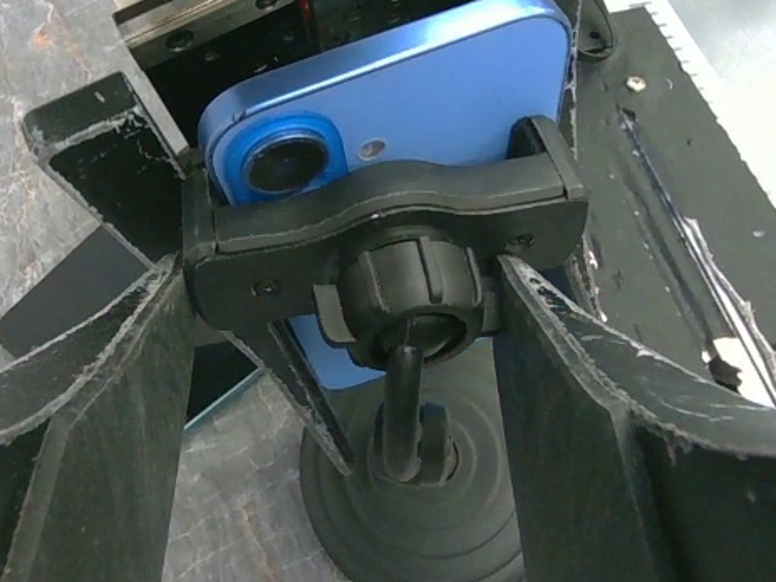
How long is the blue-edged phone please?
My estimate is 6.8 centimetres.
In this picture, how far from the camera is the blue-edged phone?
The depth is 12.8 centimetres.
